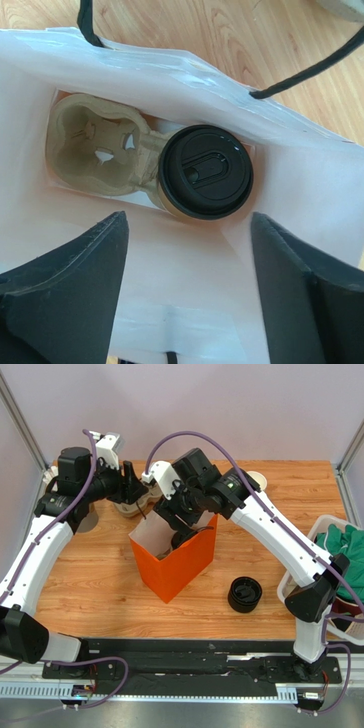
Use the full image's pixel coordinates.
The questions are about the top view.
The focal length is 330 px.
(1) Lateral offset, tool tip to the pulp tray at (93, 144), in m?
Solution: 0.113 to the left
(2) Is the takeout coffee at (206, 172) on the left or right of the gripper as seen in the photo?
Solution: right
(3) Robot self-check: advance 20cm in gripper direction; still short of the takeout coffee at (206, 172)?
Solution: Nope
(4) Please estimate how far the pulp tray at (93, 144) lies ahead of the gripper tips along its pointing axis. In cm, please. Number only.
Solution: 19.6
